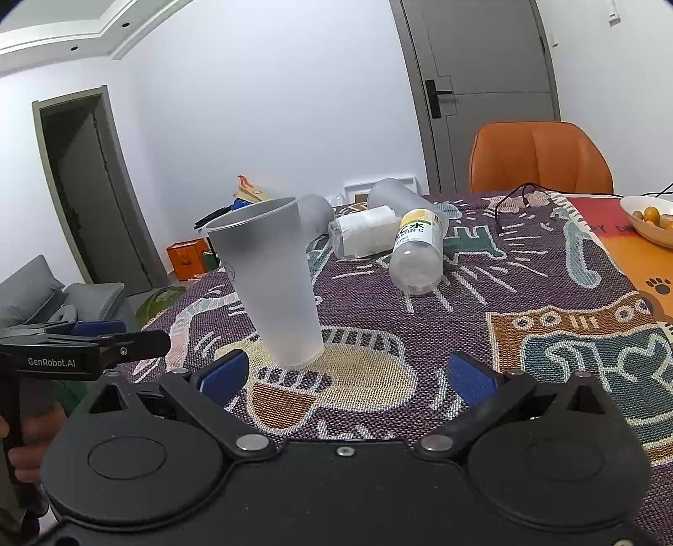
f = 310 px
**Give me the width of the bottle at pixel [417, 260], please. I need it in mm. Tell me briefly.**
A gripper closing on the bottle at pixel [417, 260] needs an opening of about 56 mm.

